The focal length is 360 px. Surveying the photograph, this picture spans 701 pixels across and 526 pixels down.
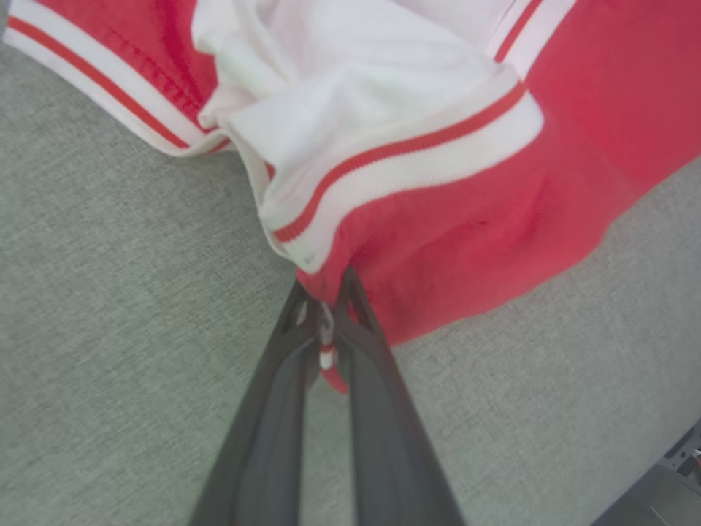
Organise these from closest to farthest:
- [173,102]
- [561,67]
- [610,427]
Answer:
[173,102] → [561,67] → [610,427]

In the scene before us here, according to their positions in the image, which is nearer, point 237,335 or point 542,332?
point 237,335

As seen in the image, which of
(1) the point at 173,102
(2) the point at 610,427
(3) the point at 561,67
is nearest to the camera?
(1) the point at 173,102

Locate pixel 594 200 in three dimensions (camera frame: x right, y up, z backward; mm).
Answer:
(96, 25, -139)

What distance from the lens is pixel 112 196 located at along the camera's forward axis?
11.0 centimetres

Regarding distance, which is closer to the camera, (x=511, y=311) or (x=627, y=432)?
(x=511, y=311)

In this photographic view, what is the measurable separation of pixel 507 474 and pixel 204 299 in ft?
0.47

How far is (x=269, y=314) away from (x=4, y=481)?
0.10 m

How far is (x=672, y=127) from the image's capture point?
0.15 m

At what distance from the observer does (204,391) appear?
0.390ft

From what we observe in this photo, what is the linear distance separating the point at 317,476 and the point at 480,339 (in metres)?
0.08

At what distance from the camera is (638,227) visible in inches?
6.11

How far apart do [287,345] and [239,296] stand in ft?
0.16

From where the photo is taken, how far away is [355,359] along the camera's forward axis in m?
0.07

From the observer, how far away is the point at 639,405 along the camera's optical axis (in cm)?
17.2

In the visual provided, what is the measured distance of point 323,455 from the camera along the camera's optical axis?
130mm

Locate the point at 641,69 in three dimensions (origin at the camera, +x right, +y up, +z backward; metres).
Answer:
(0.121, 0.080, -0.142)

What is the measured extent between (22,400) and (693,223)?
10.93 inches

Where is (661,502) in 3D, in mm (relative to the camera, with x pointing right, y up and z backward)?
(283, -218, -317)

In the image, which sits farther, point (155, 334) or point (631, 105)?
point (631, 105)

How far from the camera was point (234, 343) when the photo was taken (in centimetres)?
12.0

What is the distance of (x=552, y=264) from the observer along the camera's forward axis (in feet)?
0.44

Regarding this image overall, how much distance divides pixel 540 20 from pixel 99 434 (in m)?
0.21
